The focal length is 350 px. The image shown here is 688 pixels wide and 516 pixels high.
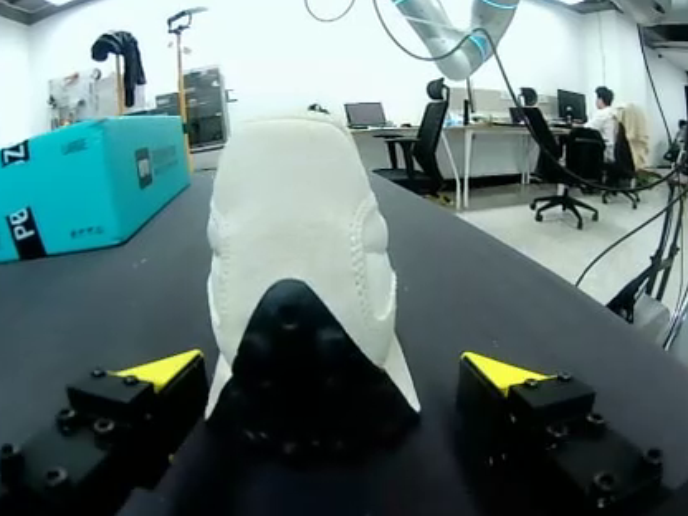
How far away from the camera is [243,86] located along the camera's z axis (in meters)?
2.833

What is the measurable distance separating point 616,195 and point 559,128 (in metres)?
1.194

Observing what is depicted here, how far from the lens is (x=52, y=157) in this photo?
0.295 meters

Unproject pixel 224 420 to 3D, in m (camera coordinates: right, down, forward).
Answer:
(-0.052, 0.074, 0.137)

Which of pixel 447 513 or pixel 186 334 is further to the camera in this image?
pixel 186 334

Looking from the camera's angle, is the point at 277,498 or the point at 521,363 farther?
the point at 521,363

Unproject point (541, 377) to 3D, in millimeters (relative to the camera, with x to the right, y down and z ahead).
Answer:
(53, 32, 78)

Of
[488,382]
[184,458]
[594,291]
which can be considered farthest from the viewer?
[594,291]

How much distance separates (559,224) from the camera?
8.191 ft

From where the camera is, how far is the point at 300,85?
2.935m

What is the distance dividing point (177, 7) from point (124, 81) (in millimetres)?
1051

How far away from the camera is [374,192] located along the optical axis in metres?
0.531

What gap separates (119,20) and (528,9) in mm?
4563

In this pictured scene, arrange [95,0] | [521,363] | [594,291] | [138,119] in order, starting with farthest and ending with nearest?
[95,0] → [594,291] → [138,119] → [521,363]

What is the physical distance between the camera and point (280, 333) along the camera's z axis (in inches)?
3.61

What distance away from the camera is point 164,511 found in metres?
0.091

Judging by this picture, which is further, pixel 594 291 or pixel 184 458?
pixel 594 291

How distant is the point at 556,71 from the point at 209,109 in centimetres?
400.8

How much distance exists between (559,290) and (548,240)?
2.391m

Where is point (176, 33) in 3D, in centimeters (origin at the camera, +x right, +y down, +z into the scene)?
(-118.8, -159.0, 189.7)

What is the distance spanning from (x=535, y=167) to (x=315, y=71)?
270.4 cm

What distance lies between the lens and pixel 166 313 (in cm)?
22.5

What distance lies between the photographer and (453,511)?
93 millimetres
